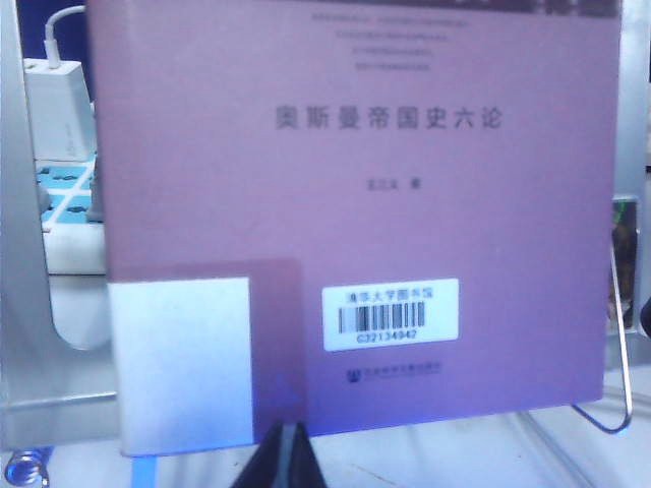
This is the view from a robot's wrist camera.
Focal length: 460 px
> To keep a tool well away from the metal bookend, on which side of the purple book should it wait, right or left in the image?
Right.
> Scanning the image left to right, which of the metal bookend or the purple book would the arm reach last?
The purple book.
